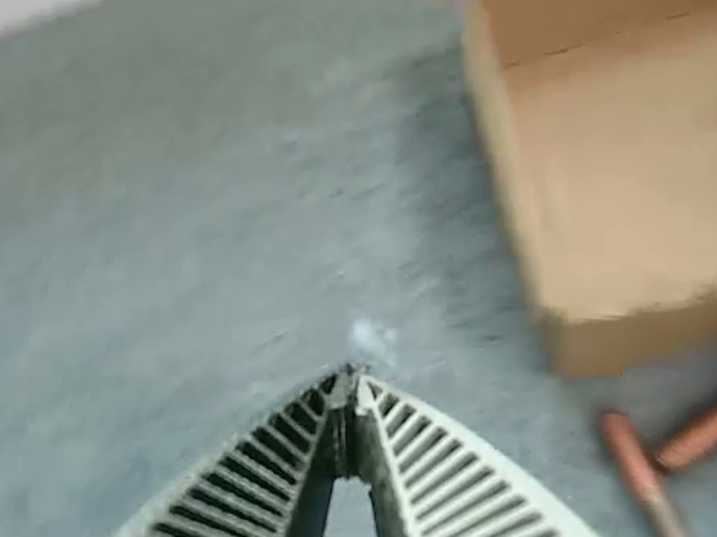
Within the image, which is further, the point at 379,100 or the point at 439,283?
the point at 379,100

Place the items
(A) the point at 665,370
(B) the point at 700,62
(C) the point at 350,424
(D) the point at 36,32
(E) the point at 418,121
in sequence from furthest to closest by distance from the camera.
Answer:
(D) the point at 36,32 > (E) the point at 418,121 > (B) the point at 700,62 > (A) the point at 665,370 > (C) the point at 350,424

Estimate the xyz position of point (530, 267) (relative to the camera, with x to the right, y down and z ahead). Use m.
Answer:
(0.052, 0.000, 0.207)

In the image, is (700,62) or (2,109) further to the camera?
(2,109)

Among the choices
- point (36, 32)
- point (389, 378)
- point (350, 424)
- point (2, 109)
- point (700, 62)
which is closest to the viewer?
point (350, 424)

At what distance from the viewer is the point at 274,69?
372mm

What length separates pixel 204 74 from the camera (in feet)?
1.28

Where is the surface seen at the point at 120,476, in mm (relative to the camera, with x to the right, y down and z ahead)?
(-93, 81, 276)

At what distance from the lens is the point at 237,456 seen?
0.10 metres

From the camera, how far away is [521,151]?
11.23 inches

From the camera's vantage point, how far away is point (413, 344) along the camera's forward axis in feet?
0.85

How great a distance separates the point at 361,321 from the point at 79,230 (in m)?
0.17

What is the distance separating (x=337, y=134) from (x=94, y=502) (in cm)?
18.9

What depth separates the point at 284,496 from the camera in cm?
9.7

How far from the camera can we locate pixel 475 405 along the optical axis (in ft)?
0.79

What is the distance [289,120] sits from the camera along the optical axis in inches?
13.69

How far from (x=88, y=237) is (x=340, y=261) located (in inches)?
5.53

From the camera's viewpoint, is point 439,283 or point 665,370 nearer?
point 665,370

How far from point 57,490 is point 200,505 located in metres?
0.22

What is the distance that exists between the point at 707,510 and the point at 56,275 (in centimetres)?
29.8

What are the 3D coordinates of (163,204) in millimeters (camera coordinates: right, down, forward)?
(-95, -31, 347)

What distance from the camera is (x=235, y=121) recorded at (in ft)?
1.18

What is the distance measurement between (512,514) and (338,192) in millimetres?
235
